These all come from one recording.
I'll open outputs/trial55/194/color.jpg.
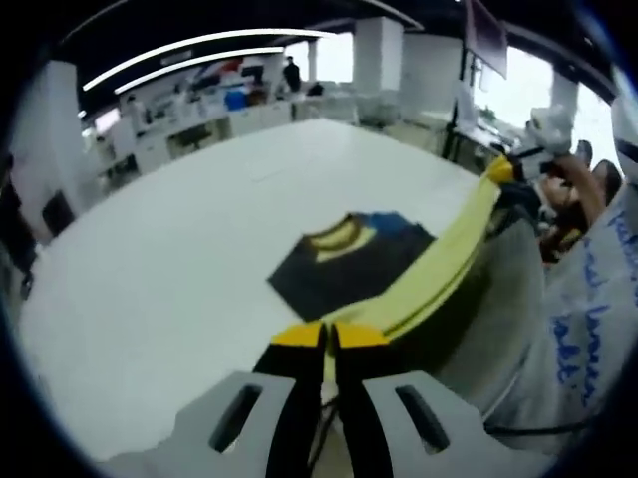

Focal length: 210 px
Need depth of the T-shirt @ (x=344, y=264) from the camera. 0.382 meters
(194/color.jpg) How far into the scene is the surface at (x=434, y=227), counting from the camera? 0.468 meters
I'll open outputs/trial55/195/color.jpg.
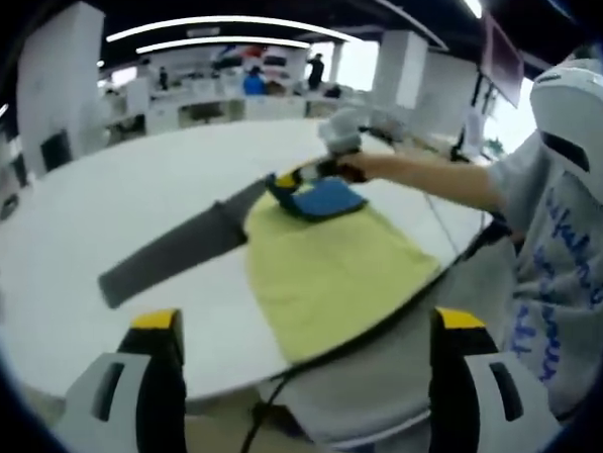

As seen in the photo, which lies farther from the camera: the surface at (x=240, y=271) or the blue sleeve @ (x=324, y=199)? the blue sleeve @ (x=324, y=199)
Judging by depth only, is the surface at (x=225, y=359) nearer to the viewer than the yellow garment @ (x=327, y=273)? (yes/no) yes
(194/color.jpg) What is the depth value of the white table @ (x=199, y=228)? 0.461 meters
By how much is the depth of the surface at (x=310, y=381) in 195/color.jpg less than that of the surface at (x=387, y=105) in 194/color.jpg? 2.770 meters
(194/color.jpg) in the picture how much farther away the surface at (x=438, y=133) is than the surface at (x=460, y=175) 1.323 meters
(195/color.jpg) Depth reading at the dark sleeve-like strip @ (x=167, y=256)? 0.341 meters
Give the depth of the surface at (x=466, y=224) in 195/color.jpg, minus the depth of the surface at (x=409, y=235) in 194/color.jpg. 0.111 meters
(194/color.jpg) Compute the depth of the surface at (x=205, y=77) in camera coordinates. 3.712 meters
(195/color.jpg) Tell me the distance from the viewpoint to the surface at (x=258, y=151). 0.758 meters
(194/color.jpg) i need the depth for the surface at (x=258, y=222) 0.478 meters
